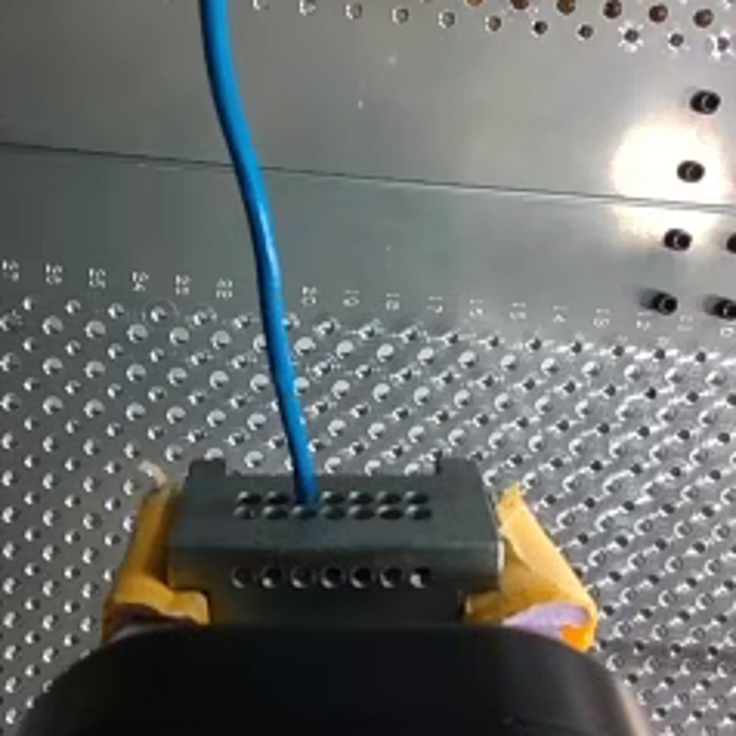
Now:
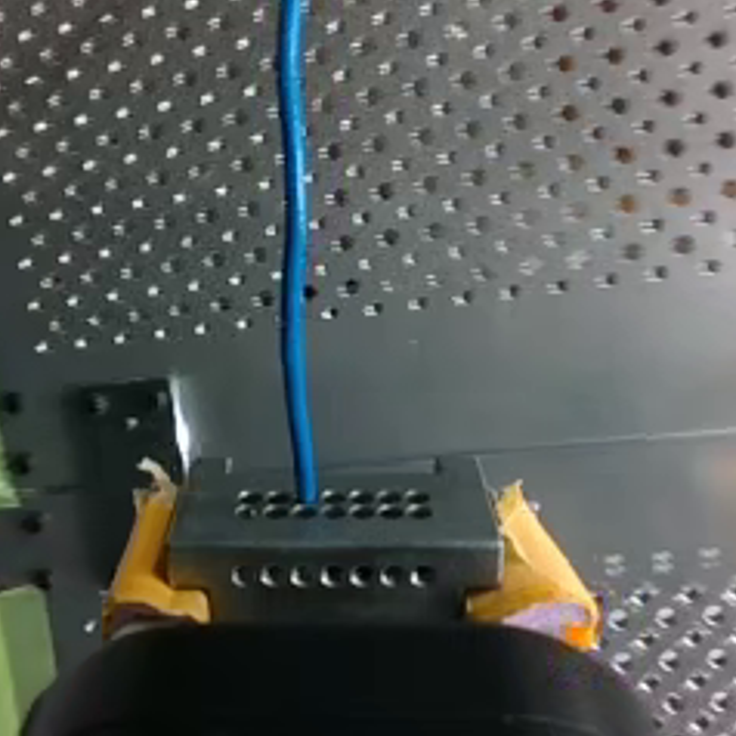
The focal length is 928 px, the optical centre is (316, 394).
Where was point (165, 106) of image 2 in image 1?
out of view
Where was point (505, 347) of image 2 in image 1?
[107, 48]
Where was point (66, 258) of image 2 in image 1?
out of view
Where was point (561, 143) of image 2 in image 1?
out of view
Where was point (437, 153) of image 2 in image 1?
out of view
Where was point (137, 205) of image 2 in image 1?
out of view
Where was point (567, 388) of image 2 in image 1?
[162, 102]
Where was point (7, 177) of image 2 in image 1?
out of view
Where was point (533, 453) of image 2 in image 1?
[122, 163]
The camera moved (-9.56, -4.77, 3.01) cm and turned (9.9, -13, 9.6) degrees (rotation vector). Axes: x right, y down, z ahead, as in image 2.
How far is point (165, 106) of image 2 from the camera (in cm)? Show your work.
In image 1: out of view, so can't triangulate
Depth by eye ≈ 41.8 cm
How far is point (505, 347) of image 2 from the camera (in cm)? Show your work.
In image 1: (107, 48)
Lens distortion: small
With the camera's turn undone = (107, 48) rotated by (-9.9, 13, -9.6) degrees = (287, 248)
Disparity in x = 287 - 505 = -218 px
Pixels from centre = 287 - 316 = -29 px
Depth = (focal length × move right - pixels from centre × move ahead) / disparity = (928 × (-9.56) - (-29) × 3.01) / (-218) = (-8871.68 - (-87.29)) / (-218) = -8784.39 / (-218) = 40.3 cm
